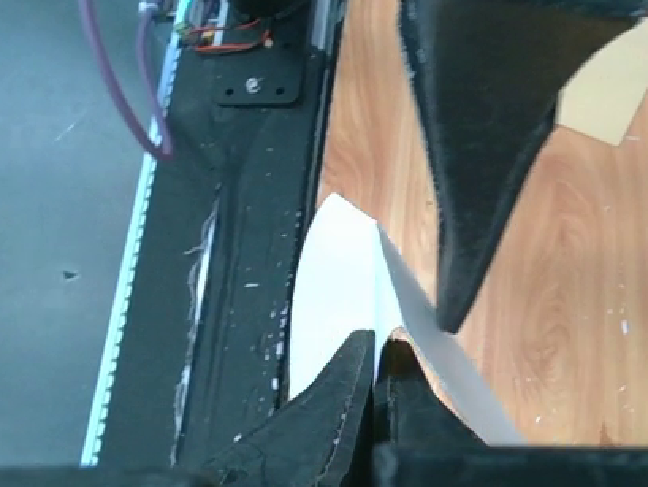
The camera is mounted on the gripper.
- What's the distance from my viewpoint to point 422,262? [millimetres] Number only.
= 454
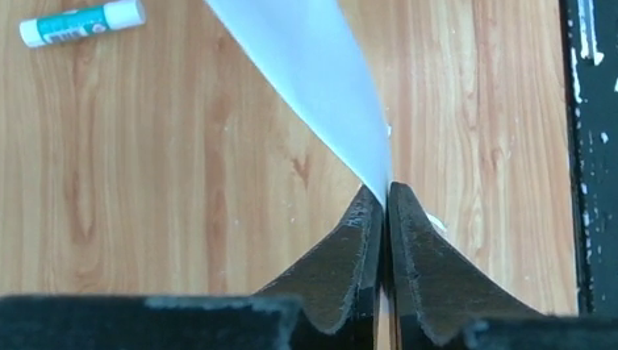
- What's the distance from my viewpoint to point 512,248? [millimetres] Number only.
= 414
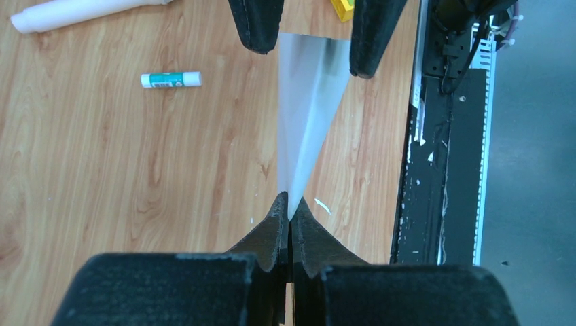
- What's the distance from my viewpoint to point 32,102? [millimetres] Number only.
= 419
